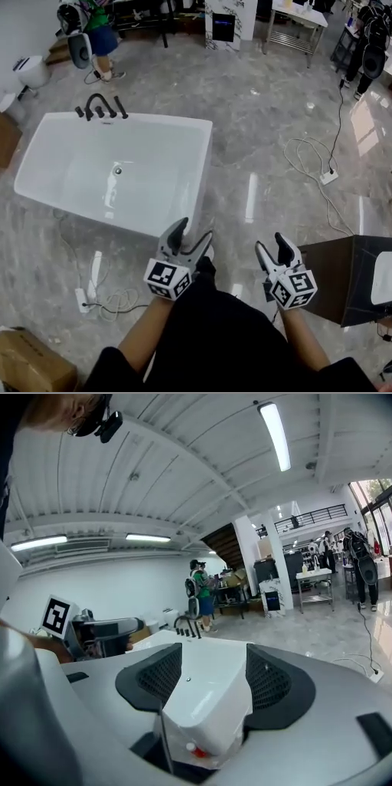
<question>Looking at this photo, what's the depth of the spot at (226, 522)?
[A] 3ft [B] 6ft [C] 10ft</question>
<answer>[C] 10ft</answer>
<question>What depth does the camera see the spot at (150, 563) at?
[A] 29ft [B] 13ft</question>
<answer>[B] 13ft</answer>
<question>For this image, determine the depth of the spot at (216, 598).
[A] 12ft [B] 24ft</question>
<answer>[A] 12ft</answer>
